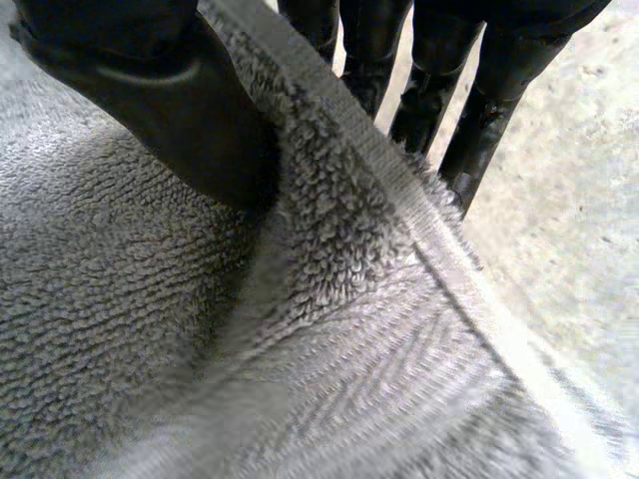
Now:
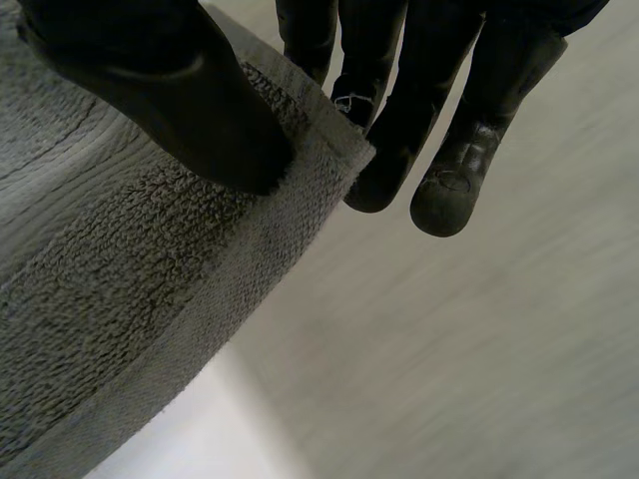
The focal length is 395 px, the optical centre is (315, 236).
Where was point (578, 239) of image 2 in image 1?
out of view
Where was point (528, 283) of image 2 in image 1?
out of view
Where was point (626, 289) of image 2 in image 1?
out of view
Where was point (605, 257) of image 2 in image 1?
out of view
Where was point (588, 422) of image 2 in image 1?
out of view
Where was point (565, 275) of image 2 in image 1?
out of view
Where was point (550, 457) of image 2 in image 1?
out of view
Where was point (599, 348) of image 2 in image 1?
out of view
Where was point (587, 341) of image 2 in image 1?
out of view
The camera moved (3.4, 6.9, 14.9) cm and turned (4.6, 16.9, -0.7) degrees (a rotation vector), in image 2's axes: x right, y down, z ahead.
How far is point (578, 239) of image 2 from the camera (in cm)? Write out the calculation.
Same point in image 1: out of view, so can't triangulate
Depth: about 51.4 cm
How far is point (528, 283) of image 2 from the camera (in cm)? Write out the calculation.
Same point in image 1: out of view, so can't triangulate
Depth: about 52.8 cm
